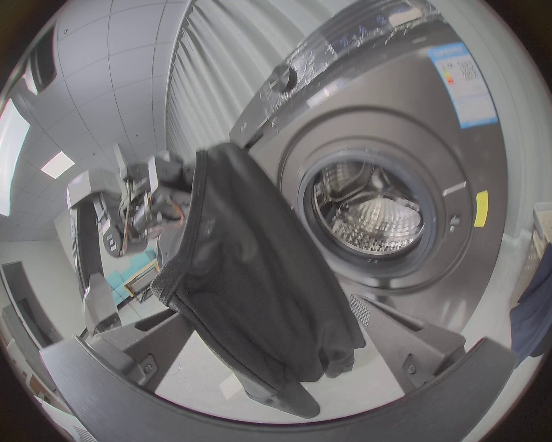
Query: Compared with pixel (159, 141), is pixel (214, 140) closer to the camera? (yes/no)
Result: yes
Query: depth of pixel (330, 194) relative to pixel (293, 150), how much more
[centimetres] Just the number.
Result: 33.8
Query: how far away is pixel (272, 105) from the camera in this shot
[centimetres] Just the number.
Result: 26.5
